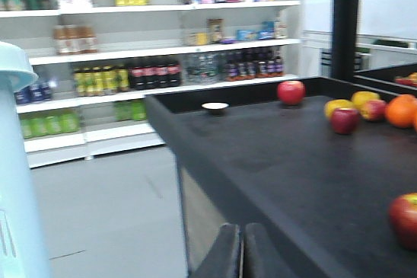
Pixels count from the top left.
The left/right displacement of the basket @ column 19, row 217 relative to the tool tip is 13 cm to the left.
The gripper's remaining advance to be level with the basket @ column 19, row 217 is 10 cm.
